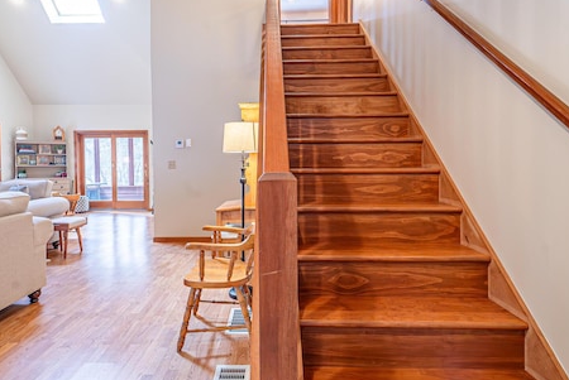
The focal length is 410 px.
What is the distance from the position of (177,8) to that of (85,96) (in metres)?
4.98

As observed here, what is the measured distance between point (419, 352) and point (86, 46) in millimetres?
8399

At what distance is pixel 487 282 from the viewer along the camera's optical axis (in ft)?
5.84

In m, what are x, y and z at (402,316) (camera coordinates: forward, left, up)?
(1.58, -0.44, -0.47)

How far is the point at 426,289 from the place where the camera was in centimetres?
178

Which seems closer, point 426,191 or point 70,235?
point 426,191

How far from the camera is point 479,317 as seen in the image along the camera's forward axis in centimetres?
158

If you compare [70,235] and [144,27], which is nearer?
[70,235]

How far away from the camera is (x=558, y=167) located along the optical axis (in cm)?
138

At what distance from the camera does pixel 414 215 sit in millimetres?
2012

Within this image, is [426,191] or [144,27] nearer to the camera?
[426,191]

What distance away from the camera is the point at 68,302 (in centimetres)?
330

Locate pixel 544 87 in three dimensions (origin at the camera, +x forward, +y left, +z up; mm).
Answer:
(1380, -851, 340)

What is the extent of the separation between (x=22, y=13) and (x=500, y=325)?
29.0 feet

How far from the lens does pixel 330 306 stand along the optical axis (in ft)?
5.46

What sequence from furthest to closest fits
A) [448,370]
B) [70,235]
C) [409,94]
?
[70,235], [409,94], [448,370]

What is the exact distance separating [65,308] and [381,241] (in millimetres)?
2579

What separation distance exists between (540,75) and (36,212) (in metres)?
5.51

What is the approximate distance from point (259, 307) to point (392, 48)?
273 cm

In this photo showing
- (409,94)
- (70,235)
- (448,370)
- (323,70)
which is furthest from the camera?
(70,235)

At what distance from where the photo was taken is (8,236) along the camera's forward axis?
2.83 metres

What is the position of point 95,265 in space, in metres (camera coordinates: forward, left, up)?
(4.48, 2.12, -0.84)

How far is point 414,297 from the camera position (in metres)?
1.77
